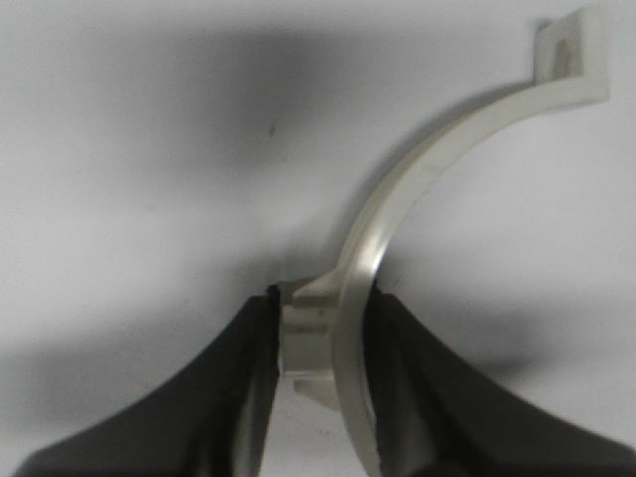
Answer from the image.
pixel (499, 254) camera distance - 13.7cm.
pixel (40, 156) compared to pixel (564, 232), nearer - Pixel (40, 156).
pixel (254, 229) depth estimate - 12.1cm.
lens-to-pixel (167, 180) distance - 11.5cm.
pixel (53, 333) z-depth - 11.6cm.
